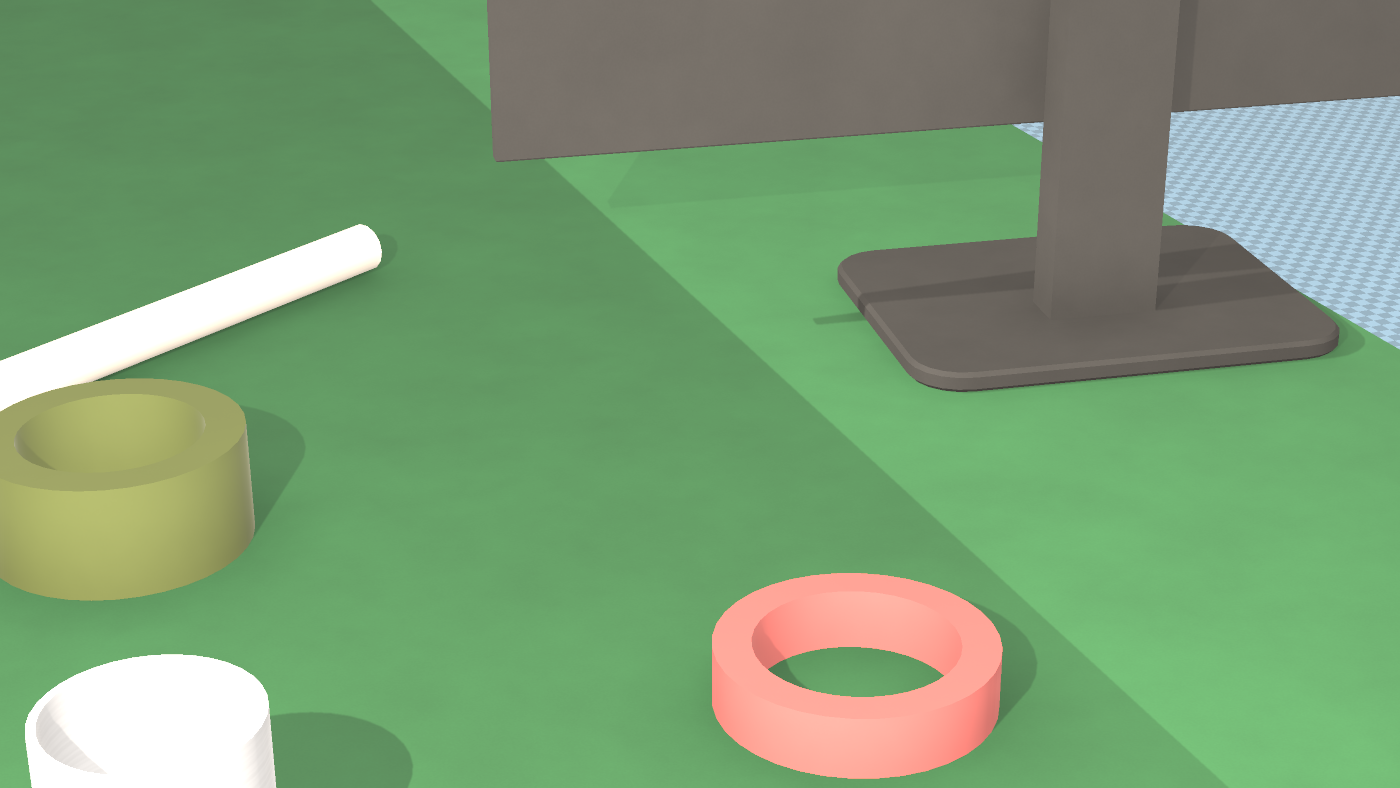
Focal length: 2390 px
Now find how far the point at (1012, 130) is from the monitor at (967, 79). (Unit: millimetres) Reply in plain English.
Straight line: 349 mm.
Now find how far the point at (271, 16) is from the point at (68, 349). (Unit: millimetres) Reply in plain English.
Straight line: 675 mm.
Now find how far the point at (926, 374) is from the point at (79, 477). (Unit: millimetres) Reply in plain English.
Straight line: 400 mm.
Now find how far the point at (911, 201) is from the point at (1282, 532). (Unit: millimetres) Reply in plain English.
Straight line: 429 mm.
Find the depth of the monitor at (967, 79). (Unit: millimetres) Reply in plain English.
I'd say 1147 mm.
